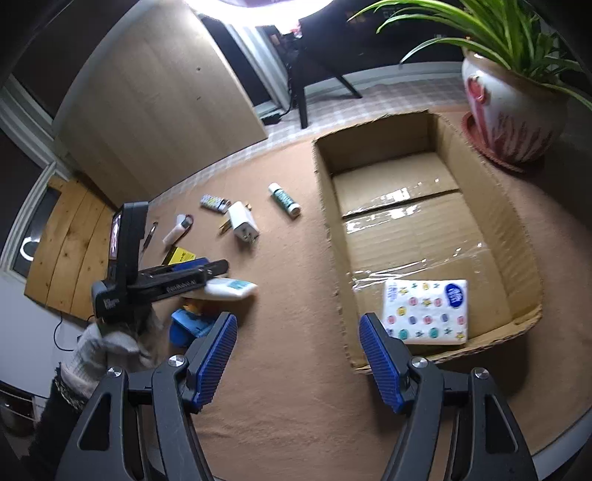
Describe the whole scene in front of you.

A table with a brown covering holds an open cardboard box with a patterned packet inside, and a cluster of small items lies to the left of it. A potted plant with long green leaves stands at the upper right, near a bright light on a tripod. On the left, a gloved hand is by a black gripper-like device, and two dark jaws with blue pads reach in from the bottom edge.

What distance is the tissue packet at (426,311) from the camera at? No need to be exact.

157 mm

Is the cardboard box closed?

No, it's open.

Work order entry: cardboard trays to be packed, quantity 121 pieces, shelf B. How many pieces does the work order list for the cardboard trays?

The work order lists 121 pieces.

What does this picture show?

It shows a tabletop with a cardboard box, scattered small items and a potted plant, seen from above a gripper with blue pads.

